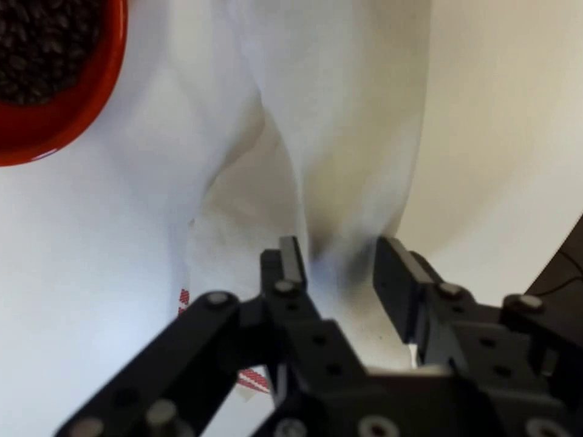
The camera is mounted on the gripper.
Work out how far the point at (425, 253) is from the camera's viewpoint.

31.6 cm.

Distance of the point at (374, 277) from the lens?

18.6 cm.

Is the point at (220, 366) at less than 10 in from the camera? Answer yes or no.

Yes.

